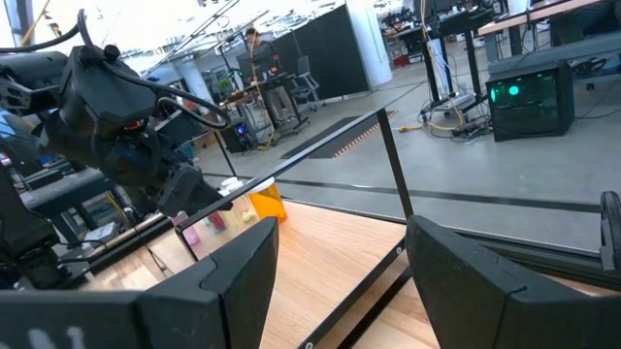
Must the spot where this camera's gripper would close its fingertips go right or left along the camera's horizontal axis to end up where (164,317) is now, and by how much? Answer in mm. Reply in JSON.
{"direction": "left", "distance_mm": 30}

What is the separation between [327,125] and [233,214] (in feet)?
11.860

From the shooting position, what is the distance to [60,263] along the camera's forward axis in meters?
0.620

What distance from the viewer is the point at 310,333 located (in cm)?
25.7

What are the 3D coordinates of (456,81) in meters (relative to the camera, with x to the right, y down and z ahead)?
(1.511, -0.980, 3.285)

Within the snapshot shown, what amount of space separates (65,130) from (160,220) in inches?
18.26

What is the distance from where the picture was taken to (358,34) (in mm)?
4280

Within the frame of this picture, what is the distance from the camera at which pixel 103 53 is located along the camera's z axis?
297 mm

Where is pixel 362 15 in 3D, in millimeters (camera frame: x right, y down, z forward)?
(679, -2180, 4281)

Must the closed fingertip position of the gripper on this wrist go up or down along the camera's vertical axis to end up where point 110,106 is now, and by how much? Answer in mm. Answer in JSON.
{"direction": "up", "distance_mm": 82}

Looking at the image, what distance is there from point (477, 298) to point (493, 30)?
8.972 ft

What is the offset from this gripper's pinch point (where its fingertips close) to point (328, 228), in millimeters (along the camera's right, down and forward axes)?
(9, 49, 291)

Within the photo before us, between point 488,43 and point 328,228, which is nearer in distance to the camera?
point 328,228

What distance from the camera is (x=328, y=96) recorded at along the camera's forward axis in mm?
4822

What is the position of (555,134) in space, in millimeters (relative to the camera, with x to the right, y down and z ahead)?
(1685, -283, 2157)

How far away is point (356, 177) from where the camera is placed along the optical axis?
8.442ft

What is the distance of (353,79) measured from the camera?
177.89 inches

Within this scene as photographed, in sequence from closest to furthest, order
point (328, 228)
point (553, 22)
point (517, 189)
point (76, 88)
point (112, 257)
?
point (76, 88) → point (328, 228) → point (112, 257) → point (517, 189) → point (553, 22)

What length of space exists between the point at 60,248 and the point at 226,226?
0.601 m

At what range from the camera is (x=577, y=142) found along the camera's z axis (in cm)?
199.1

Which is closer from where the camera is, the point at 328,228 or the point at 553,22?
the point at 328,228

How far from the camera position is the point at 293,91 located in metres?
4.342

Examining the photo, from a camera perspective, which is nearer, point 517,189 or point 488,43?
point 517,189

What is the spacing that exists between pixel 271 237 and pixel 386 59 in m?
5.083

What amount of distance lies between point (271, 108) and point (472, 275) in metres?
4.166

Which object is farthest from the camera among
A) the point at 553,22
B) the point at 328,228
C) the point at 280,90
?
the point at 280,90

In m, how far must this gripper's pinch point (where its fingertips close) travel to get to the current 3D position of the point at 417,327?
0.220
